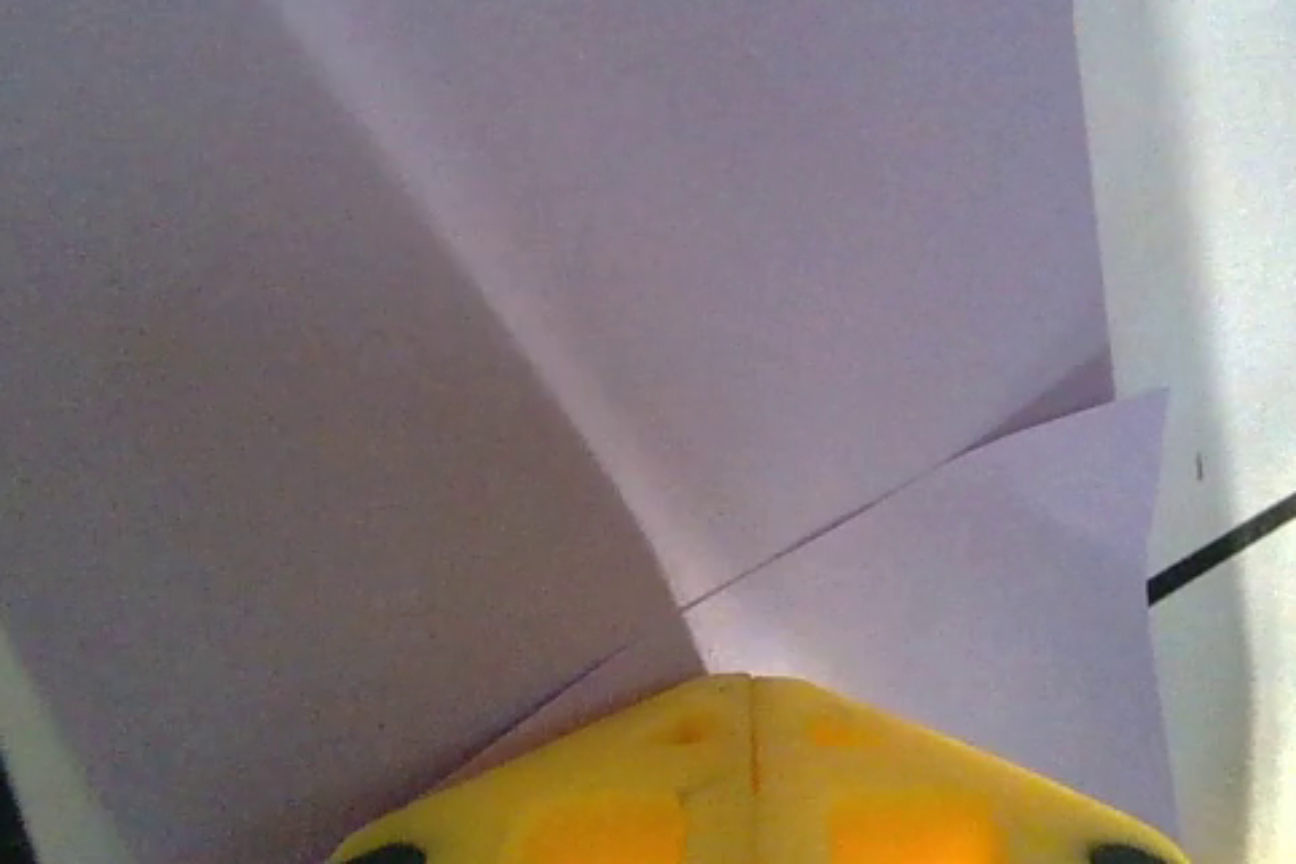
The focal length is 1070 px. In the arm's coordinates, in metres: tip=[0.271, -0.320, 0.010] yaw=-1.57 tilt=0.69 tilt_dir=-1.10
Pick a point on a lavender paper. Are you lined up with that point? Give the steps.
Lavender paper: at (543, 178)
Going straight down, the gripper lands at: (727, 720)
Gap right in the image ≈ -0.017 m
Gap up in the image ≈ 0.048 m
Image right, in the arm's axes = (cos(yaw), sin(yaw)) = (cos(-1.57), sin(-1.57)) = (0.001, -1.000)
Image up, in the arm's axes = (-sin(yaw), cos(yaw)) = (1.000, 0.001)
Move = gap right × image right + gap up × image up = -0.017 × (0.001, -1.000) + 0.048 × (1.000, 0.001) = (0.048, 0.017) m
Goal = tip + move = (0.271, -0.320) + (0.048, 0.017) = (0.319, -0.303) m
Distance to move = √(0.048² + 0.017²) = 0.051 m
Lined up (within 0.02 m)? 0.051 ≥ 0.02, so no
